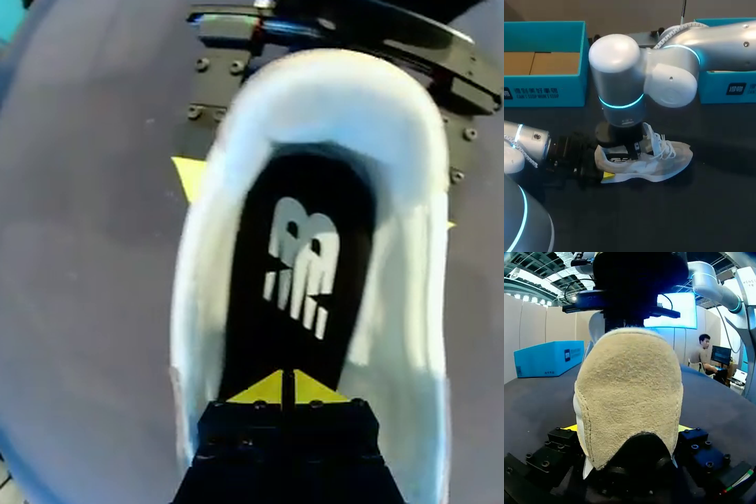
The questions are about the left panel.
**Question:** how far is it the black insole at pixel (289, 252) to the spot at (460, 466)
Roughly is fine.
**Answer:** I'd say 25 centimetres.

**Question:** how far is it the spot at (184, 86) to the spot at (131, 58)
Roughly is fine.
**Answer:** I'd say 6 centimetres.

**Question:** how far is it the spot at (467, 386) to the spot at (113, 455)
Roughly is fine.
**Answer:** I'd say 30 centimetres.

**Question:** how far is it the spot at (311, 287) to the spot at (457, 430)
Roughly is fine.
**Answer:** I'd say 19 centimetres.

**Question:** What's the depth to the spot at (460, 466)? Roughly is fine.
**Answer:** Around 15 centimetres.

